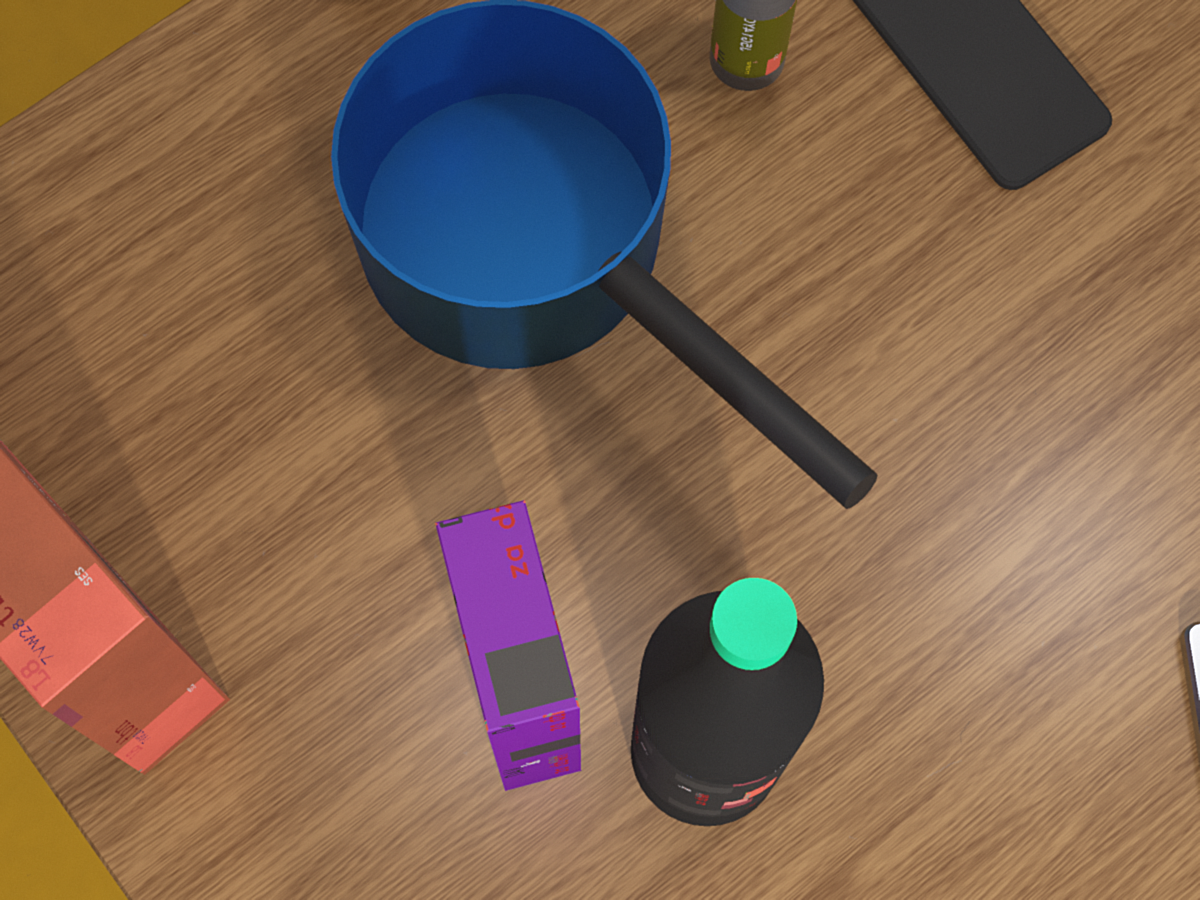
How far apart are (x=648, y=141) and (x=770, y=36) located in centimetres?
8.7

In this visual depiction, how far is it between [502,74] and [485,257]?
102 millimetres

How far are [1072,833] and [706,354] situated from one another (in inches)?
11.88

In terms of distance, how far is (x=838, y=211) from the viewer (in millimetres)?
1068

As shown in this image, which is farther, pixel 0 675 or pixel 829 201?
pixel 829 201

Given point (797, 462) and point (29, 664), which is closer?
point (29, 664)

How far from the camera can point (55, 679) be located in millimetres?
792

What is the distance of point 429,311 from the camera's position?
3.205 ft

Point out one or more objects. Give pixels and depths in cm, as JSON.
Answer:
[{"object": "pot", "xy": [534, 206], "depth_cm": 106.3}, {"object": "box", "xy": [513, 644], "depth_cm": 81.0}]

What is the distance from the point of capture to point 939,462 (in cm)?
102.5

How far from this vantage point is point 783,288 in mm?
1054

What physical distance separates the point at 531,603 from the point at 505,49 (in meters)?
0.358

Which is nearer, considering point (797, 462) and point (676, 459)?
point (797, 462)

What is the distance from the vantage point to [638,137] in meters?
1.045

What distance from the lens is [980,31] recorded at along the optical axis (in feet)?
3.585

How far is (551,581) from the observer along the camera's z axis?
1.004 meters

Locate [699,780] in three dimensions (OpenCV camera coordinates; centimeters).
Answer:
(4.2, 14.0, 82.5)

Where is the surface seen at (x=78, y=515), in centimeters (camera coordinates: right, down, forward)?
(-27.1, 3.4, 101.3)
